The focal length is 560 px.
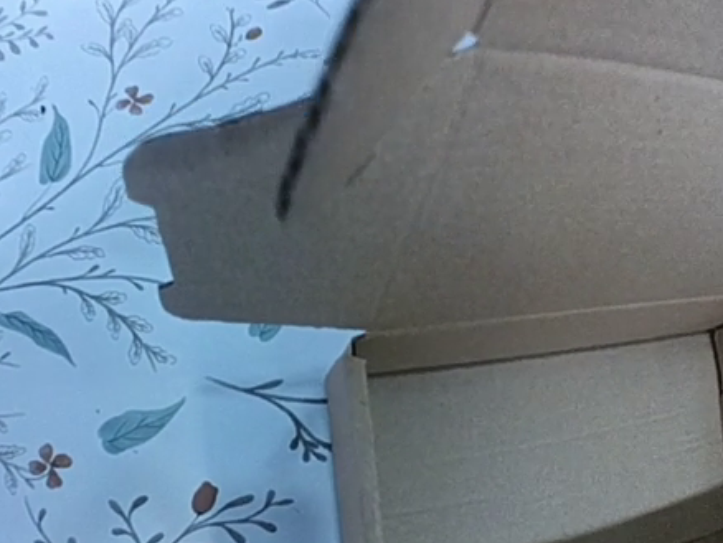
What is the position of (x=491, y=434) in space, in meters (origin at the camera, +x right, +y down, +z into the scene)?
(0.047, 0.058, 0.193)

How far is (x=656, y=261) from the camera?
0.422ft

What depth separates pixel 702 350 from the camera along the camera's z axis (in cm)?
22.1

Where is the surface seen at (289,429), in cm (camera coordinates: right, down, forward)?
(-2.3, 5.2, 18.0)

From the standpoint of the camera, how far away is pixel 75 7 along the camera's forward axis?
21.0 cm

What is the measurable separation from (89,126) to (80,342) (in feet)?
0.28

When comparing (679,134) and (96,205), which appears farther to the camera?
(96,205)

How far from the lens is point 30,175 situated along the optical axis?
186mm

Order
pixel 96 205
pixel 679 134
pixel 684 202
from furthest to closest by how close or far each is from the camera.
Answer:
pixel 96 205, pixel 684 202, pixel 679 134

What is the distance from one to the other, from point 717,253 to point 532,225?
0.07 meters

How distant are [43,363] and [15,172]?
76 millimetres

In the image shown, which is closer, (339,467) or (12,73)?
(339,467)

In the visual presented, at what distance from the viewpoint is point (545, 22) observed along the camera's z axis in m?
0.06

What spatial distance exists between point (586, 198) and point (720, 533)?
20.0 centimetres

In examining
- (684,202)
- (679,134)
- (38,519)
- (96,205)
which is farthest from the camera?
(96,205)

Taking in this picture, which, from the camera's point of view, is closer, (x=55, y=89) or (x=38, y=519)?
(x=38, y=519)

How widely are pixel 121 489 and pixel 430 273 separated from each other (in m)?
0.13

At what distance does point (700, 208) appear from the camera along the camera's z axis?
10.6cm

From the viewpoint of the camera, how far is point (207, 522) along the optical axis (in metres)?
0.17

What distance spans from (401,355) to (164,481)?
88 mm

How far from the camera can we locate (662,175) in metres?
0.09

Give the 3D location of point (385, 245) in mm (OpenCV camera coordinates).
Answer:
(4, -5, 102)

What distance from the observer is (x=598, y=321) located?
167 millimetres
